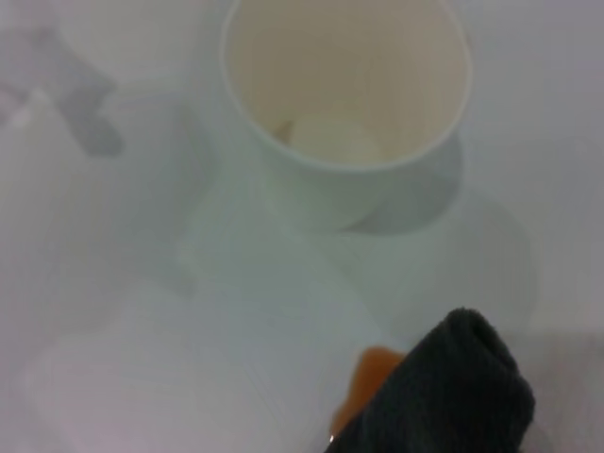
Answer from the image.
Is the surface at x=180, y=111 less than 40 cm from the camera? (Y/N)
Y
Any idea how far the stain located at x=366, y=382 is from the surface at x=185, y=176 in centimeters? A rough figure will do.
~12 cm
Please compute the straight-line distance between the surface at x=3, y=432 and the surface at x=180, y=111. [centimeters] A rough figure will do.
~15 cm
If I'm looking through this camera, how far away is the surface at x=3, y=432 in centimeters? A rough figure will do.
~22 cm
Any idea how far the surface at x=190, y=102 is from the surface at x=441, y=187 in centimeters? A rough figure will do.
~12 cm
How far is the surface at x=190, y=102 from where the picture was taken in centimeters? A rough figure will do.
~27 cm
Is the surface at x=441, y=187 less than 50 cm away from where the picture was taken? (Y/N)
Y
